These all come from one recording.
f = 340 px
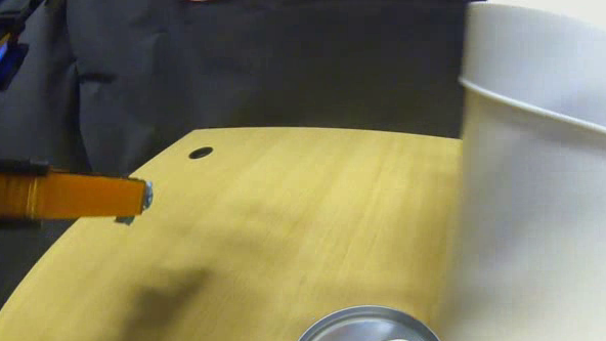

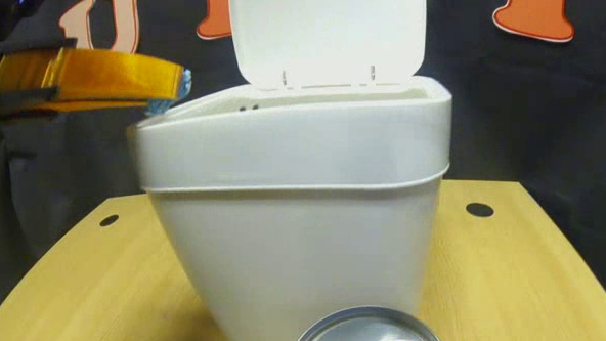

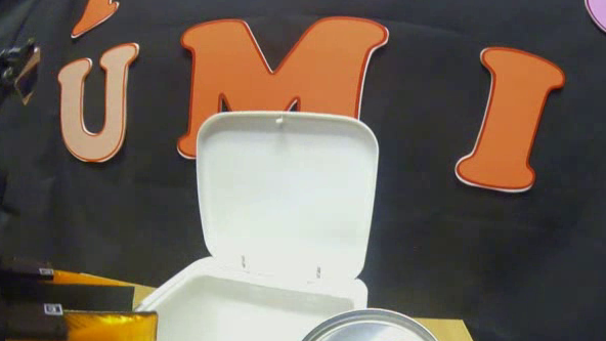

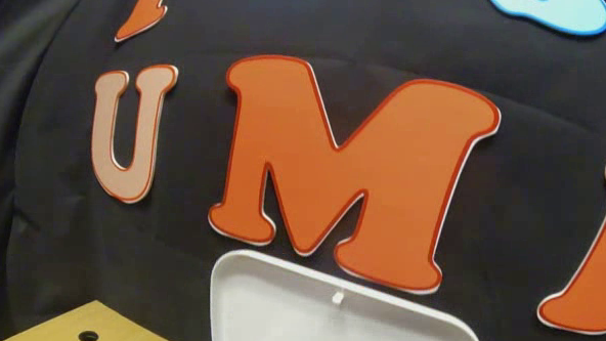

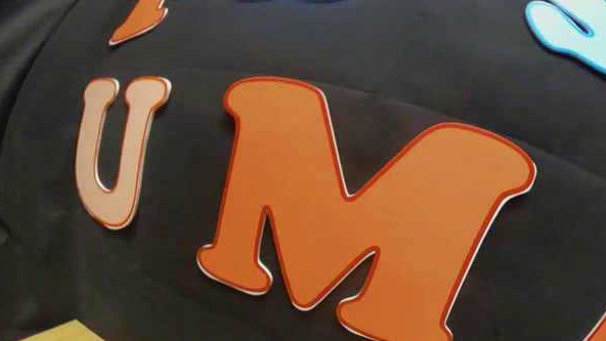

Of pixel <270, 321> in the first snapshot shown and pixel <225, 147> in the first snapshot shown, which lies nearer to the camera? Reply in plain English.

Pixel <270, 321> in the first snapshot shown is the nearer one.

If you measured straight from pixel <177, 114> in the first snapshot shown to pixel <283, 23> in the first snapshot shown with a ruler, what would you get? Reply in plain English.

441 mm

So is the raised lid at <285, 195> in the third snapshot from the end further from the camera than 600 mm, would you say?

no

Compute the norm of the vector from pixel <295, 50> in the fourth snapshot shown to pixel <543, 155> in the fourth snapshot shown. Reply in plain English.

That's roughly 340 mm.

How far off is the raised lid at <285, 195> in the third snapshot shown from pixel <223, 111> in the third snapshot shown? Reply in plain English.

Around 300 mm.

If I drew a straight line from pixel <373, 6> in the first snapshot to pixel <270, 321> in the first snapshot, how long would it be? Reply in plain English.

Close to 562 mm.

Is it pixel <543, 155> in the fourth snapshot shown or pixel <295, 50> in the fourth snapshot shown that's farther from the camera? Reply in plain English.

pixel <295, 50> in the fourth snapshot shown

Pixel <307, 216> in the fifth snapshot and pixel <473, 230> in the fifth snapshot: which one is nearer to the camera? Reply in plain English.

Looks like pixel <473, 230> in the fifth snapshot.

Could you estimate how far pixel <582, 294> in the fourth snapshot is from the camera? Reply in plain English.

Maybe 286 mm.

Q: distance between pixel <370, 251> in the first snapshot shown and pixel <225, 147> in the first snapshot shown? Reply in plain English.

I'd say 473 mm.

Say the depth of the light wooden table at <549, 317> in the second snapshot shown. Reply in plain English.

283 mm or so.

